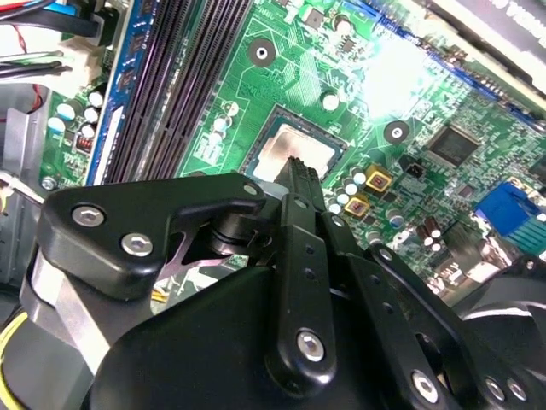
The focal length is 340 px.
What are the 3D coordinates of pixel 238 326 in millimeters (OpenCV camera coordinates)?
(-7, 25, 68)

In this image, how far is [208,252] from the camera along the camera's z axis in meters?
0.110

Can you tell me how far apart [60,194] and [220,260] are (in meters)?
0.054

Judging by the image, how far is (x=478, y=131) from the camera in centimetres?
16.5

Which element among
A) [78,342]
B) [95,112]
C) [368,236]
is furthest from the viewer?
[368,236]

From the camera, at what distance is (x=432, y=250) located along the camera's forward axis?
0.210 metres

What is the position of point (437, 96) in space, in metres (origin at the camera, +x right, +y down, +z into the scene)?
(0.077, -0.050, 0.156)

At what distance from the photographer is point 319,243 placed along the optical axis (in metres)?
0.097

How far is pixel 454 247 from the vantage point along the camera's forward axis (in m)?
0.191

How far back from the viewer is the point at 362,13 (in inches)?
5.45

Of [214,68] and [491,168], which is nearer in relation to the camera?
[214,68]

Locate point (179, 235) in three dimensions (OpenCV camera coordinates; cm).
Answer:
(-2.7, 0.9, 9.7)

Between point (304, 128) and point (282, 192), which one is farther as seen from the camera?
point (304, 128)

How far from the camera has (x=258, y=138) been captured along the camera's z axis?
0.170 m

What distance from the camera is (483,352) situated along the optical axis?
0.306 feet

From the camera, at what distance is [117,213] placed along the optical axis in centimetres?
7.5

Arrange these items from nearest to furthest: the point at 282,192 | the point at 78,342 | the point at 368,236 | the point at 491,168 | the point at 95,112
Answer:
the point at 78,342
the point at 282,192
the point at 95,112
the point at 491,168
the point at 368,236

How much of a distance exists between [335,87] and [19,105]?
0.538ft

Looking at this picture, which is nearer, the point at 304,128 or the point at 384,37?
the point at 384,37

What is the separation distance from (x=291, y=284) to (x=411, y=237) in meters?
0.152

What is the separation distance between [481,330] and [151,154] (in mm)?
182

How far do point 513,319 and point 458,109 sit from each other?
0.101 m

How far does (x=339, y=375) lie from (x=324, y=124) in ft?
0.406
